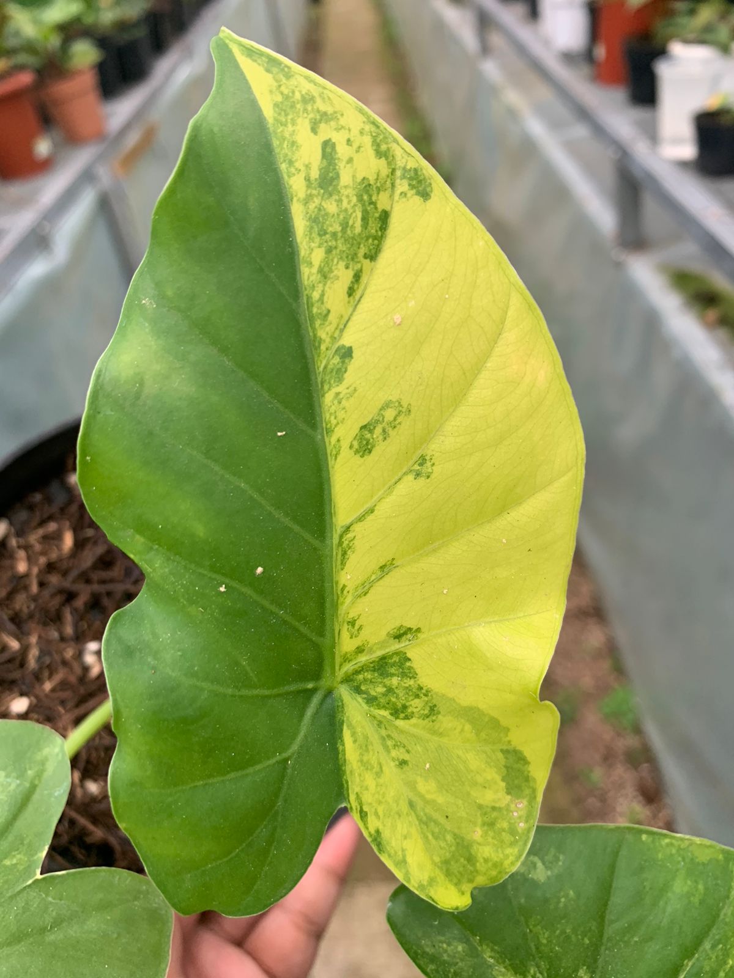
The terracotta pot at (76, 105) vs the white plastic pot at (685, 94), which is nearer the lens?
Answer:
That would be the white plastic pot.
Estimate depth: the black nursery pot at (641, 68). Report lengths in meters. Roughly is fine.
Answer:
It's about 1.40 meters away.
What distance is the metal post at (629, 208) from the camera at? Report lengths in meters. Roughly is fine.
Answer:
The depth is 1.26 meters.
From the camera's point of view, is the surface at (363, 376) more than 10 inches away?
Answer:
Yes
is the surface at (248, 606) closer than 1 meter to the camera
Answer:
Yes
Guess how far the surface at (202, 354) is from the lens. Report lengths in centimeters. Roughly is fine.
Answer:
I'd say 66 centimeters.
